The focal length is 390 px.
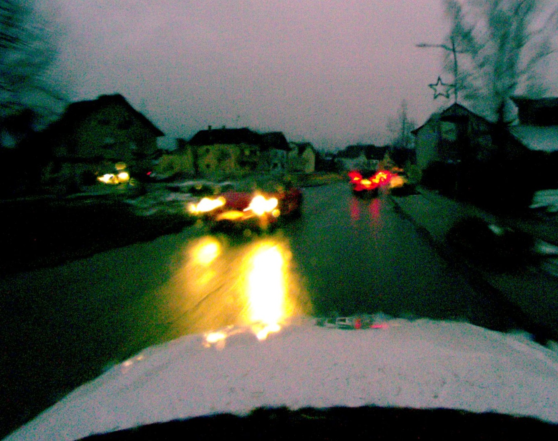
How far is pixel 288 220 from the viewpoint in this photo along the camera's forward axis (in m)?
11.4

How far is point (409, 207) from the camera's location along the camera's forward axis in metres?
15.1

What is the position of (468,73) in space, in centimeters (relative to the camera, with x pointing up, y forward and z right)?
(252, 617, 333)

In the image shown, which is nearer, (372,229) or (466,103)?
(466,103)

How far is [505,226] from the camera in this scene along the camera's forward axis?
7172 mm

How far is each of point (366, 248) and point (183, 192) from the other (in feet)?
54.0

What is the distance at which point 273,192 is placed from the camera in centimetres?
1120

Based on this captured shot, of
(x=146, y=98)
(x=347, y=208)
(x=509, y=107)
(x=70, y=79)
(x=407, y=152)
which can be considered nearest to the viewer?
(x=509, y=107)

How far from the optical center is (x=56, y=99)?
11.4 metres

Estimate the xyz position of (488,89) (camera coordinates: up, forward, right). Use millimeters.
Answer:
(2459, 6758, 4049)

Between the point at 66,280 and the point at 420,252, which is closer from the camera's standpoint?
the point at 66,280

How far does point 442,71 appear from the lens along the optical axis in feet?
21.3

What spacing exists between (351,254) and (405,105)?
20.4m

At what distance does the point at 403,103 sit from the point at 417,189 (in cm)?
585

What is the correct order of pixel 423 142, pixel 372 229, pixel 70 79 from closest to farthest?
pixel 372 229 → pixel 70 79 → pixel 423 142

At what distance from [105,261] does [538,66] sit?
27.9 ft

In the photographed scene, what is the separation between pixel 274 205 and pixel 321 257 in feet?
13.5

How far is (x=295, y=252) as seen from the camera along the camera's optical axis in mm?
7430

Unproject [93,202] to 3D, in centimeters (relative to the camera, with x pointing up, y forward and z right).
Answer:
(81, 1674, -711)

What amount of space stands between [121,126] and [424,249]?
53608 millimetres

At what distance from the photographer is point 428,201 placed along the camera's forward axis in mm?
17451

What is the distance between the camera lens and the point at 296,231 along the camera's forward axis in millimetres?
9802

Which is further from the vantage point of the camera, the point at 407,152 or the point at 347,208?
the point at 407,152
